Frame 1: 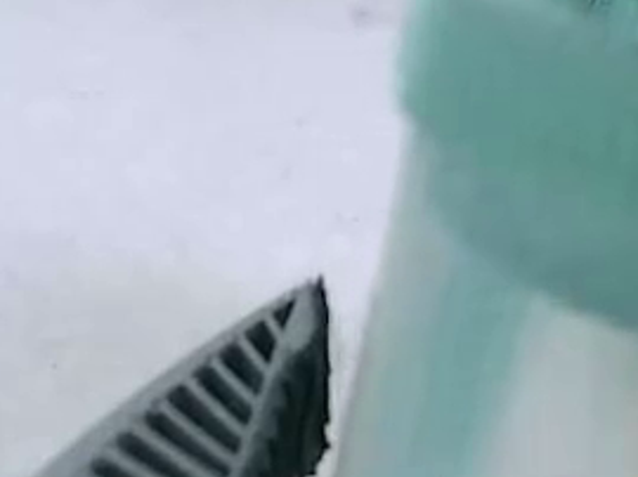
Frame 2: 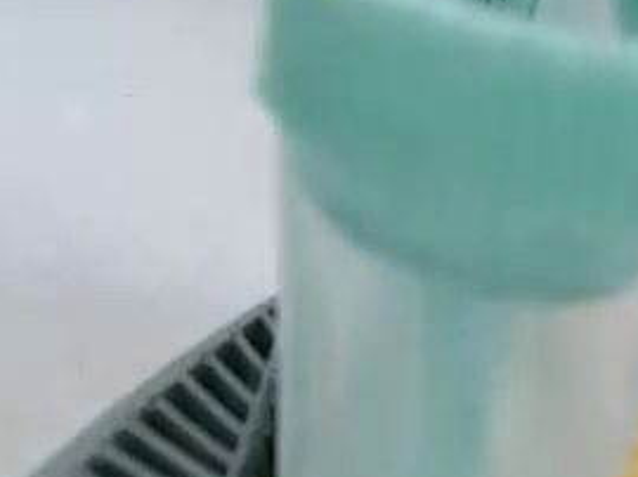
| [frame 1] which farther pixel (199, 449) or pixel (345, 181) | pixel (345, 181) |
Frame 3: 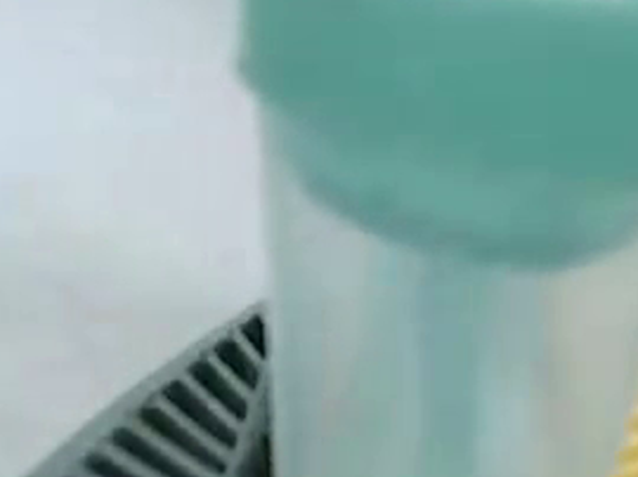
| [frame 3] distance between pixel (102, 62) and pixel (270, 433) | 307 millimeters |
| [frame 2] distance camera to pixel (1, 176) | 357 millimeters |
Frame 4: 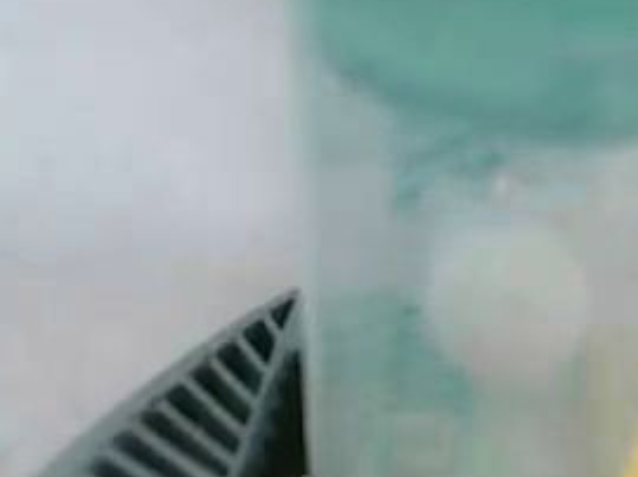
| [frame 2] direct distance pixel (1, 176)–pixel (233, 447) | 268 millimeters |
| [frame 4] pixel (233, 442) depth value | 108 millimeters |
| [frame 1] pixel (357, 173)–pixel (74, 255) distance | 92 millimeters |
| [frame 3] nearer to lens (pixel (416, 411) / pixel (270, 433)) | pixel (416, 411) |
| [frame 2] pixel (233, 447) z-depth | 110 millimeters |
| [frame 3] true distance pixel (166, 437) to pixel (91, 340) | 206 millimeters |
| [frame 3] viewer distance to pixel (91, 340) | 308 millimeters |
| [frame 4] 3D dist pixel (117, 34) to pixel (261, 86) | 61 millimeters |
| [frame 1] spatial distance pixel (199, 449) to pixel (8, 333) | 223 millimeters |
